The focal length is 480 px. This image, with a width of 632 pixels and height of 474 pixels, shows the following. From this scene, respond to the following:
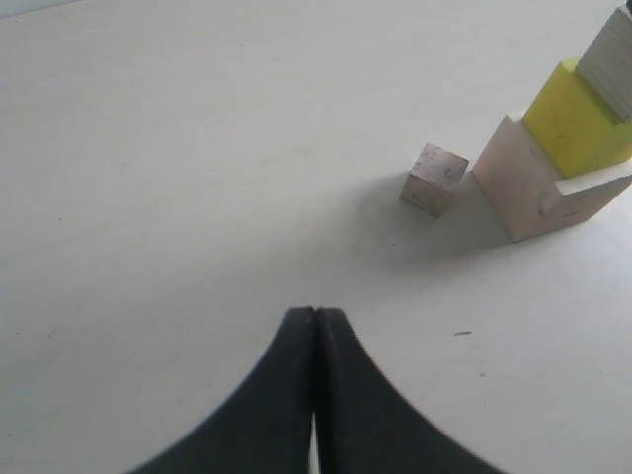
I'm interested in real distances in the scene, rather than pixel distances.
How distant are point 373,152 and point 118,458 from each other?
316 mm

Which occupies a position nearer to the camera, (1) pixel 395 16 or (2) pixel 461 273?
(2) pixel 461 273

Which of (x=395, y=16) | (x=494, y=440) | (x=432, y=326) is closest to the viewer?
(x=494, y=440)

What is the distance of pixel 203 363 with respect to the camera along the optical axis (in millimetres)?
354

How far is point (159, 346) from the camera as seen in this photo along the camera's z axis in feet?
1.177

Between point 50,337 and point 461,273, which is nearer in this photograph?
point 50,337

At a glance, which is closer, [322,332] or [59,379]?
[322,332]

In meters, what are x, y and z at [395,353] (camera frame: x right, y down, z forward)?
(0.061, 0.104, 0.366)

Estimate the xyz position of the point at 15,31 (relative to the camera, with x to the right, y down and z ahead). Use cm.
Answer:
(-30.7, -18.9, 50.4)

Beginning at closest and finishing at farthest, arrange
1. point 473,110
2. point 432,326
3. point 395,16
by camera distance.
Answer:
1. point 432,326
2. point 473,110
3. point 395,16

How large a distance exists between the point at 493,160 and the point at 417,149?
0.073 m

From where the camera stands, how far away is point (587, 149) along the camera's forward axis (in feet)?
1.081

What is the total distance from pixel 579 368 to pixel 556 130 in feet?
0.587

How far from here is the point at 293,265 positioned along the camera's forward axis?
0.396 metres

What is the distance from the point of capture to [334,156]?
452 mm

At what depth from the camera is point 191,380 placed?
349mm

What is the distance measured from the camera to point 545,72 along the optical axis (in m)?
0.520

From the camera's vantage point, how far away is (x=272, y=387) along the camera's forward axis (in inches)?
3.17

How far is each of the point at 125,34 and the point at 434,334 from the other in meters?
0.425

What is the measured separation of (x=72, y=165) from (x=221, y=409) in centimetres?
41.3

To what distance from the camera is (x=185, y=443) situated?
64 millimetres

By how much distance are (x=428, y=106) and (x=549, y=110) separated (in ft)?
0.496

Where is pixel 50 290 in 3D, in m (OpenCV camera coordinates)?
(-0.200, 0.058, 0.374)
